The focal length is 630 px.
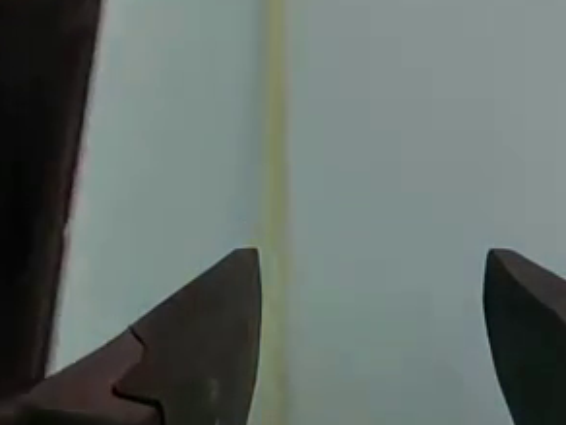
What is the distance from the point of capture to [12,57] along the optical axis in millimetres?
333

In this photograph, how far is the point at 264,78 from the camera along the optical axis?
248mm

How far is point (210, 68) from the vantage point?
0.261 meters

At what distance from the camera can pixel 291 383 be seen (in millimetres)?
215

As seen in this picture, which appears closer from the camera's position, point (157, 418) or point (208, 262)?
point (157, 418)

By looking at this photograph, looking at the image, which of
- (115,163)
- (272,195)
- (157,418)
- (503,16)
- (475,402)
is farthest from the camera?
(115,163)

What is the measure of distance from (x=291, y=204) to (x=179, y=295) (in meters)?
0.146

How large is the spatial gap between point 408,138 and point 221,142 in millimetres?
76

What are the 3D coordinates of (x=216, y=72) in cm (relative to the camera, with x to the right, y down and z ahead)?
(-2.7, -5.8, 25.9)

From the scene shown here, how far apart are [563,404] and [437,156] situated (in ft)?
0.456

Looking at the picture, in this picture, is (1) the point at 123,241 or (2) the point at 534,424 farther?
(1) the point at 123,241

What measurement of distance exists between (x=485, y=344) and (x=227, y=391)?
127mm

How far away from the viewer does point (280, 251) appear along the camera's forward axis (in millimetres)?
228

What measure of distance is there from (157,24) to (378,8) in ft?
0.342

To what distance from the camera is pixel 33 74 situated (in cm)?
32.2

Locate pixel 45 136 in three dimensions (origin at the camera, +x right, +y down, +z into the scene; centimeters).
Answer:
(-11.6, -3.7, 31.2)

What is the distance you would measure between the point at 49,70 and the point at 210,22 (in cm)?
10.0

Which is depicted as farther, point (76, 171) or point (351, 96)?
point (76, 171)

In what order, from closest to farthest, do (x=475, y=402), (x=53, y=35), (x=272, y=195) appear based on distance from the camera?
(x=475, y=402), (x=272, y=195), (x=53, y=35)

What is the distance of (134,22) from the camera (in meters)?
0.287

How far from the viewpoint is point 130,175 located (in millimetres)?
268

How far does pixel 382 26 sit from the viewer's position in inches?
9.03

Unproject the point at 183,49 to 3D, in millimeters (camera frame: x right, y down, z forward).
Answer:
(-43, -70, 271)
